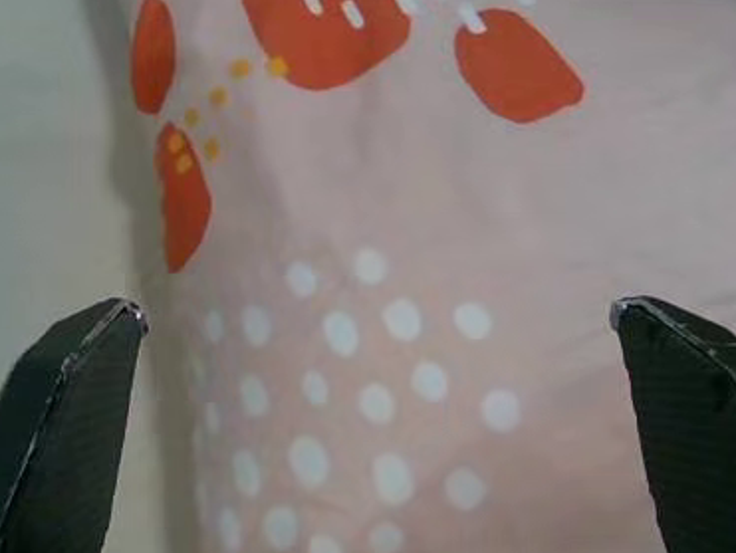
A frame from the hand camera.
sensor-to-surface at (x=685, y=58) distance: 0.31 m
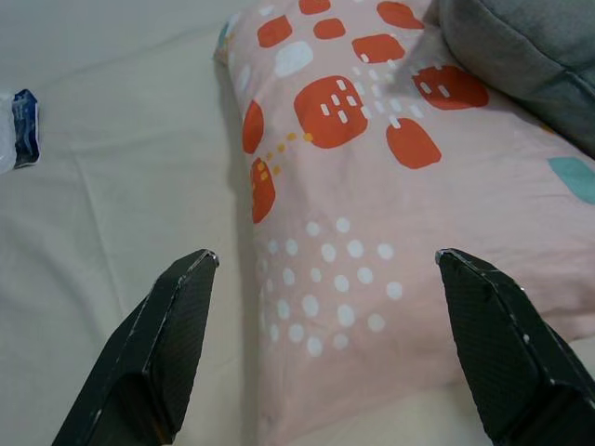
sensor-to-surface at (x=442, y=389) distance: 0.34 m
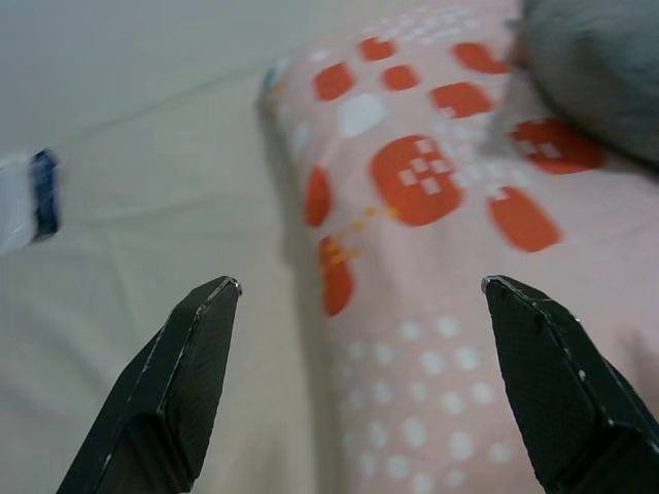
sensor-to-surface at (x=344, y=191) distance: 0.36 m
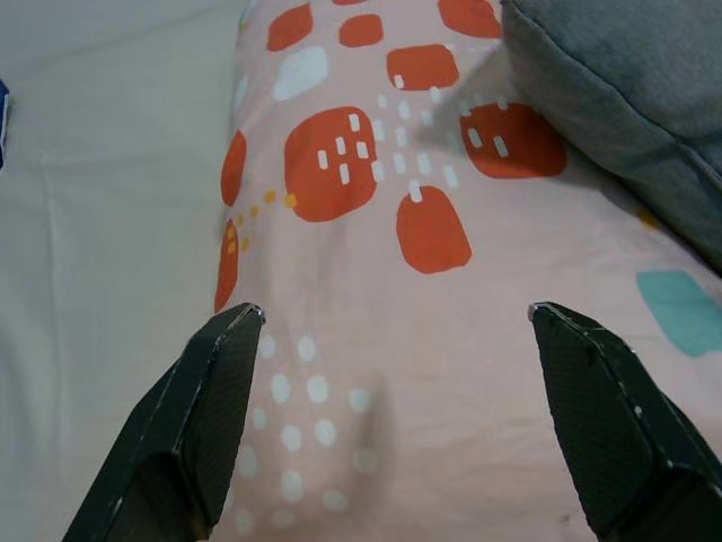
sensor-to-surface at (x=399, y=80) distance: 0.34 m
